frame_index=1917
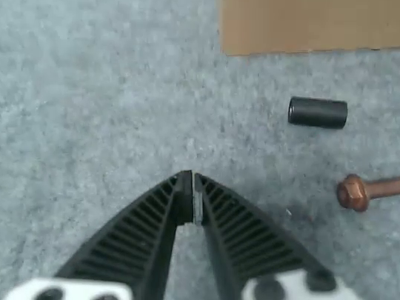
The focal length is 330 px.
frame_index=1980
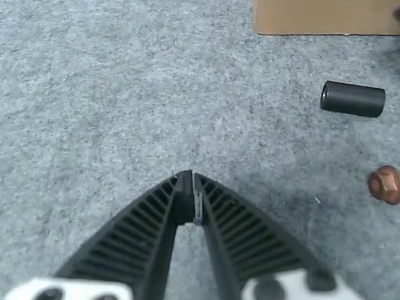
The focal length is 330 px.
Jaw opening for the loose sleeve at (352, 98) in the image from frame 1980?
0.019 meters wide.
